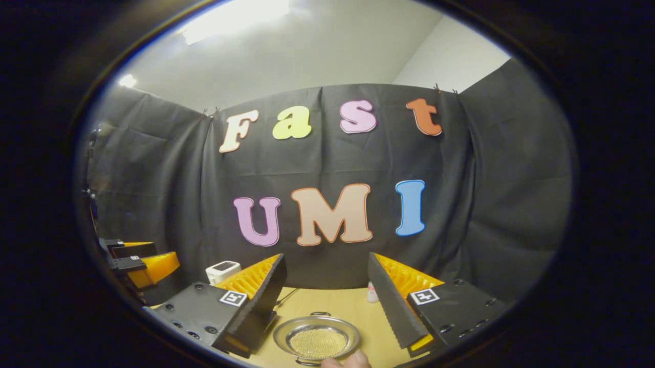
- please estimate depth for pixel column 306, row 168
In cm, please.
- Pixel column 306, row 168 sits about 80.1 centimetres away.
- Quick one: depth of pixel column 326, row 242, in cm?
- 75.9 centimetres or so.
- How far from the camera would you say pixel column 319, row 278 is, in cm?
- It's roughly 75.2 centimetres from the lens.
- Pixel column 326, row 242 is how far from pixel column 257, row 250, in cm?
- Somewhere around 39.3 centimetres.
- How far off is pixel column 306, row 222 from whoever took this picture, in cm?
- 77.1 centimetres from the camera.
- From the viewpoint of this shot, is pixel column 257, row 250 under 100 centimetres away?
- yes
